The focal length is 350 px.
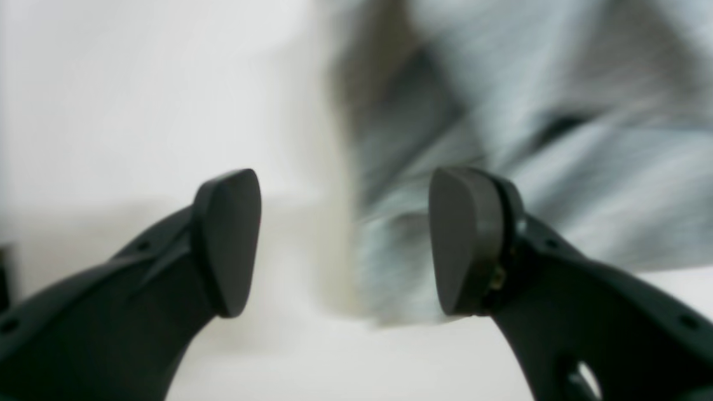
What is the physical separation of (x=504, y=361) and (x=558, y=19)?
0.552 feet

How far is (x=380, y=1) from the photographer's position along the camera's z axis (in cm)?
18.7

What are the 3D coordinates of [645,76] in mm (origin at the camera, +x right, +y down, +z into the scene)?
(127, -54, 153)

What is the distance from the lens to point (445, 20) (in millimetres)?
175

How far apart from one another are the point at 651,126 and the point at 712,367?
0.474 feet

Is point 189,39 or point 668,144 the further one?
point 189,39

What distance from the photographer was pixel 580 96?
15.9 cm

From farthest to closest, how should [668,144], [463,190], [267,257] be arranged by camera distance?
[267,257] → [668,144] → [463,190]

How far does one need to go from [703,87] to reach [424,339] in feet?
0.559

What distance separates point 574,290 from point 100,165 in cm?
28.6

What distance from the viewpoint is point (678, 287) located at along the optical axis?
0.461ft

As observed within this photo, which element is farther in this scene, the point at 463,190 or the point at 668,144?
the point at 668,144

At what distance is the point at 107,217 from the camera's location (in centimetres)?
24.1

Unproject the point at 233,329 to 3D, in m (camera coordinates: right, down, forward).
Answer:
(-0.081, 0.085, 0.224)

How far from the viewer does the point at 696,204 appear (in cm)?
14.4

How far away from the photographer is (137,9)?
0.749 feet

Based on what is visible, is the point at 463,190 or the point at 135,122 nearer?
the point at 463,190

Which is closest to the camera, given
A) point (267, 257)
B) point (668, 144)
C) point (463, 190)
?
point (463, 190)

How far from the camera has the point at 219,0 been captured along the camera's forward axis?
0.211 meters

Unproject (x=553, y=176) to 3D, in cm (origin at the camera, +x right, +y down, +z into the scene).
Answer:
(8.1, -1.0, 14.3)

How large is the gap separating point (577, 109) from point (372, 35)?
0.108 metres

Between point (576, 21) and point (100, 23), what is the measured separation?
0.292 m

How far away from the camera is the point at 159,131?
22.7 cm
